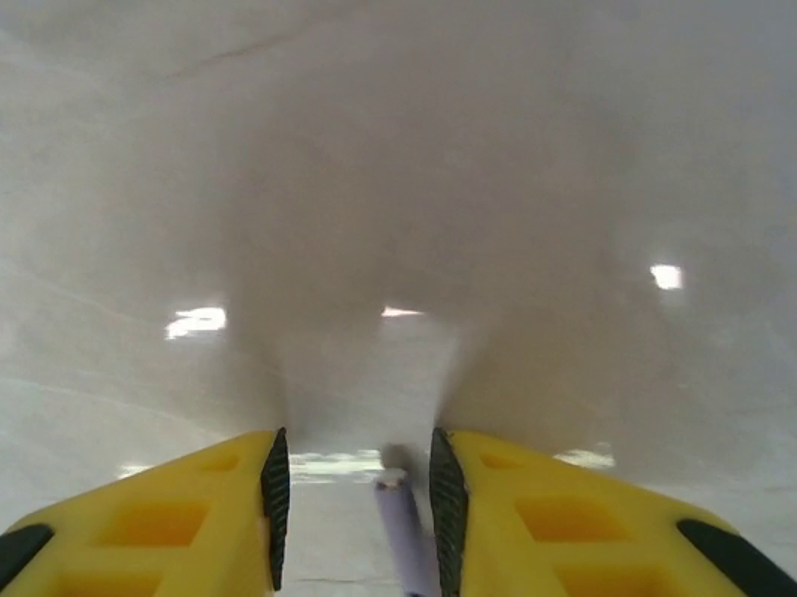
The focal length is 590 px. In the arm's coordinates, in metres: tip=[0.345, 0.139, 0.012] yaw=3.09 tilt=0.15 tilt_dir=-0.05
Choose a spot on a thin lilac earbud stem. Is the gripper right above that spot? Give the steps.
Thin lilac earbud stem: pixel (403, 530)
Going straight down, the gripper lands at: (359, 453)
Offset right in the picture ≈ 0.008 m
Offset up in the picture ≈ -0.015 m
Picture right, in the arm's axes = (cos(yaw), sin(yaw)) = (cos(3.09), sin(3.09)) = (-0.999, 0.052)
Picture up, in the arm's axes = (-sin(yaw), cos(yaw)) = (-0.052, -0.999)
Move = offset right * picture right + offset up * picture up = 0.008 * (-0.999, 0.052) + (-0.015) * (-0.052, -0.999) = (-0.007, 0.015) m
Target = tip + move = (0.345, 0.139) + (-0.007, 0.015) = (0.338, 0.154) m
Length of the move = sqrt((-0.007)^2 + 0.015^2) = 0.017 m
Lined up (within 0.02 m)? 0.017 < 0.02, so yes
